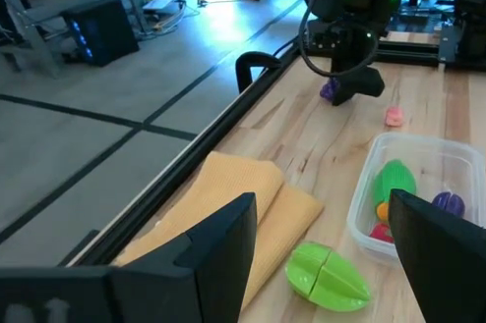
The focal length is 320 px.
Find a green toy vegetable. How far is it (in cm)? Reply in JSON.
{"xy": [324, 277], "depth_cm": 27.7}
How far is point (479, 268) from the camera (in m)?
0.061
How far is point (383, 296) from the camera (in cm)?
29.4
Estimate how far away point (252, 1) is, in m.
4.410
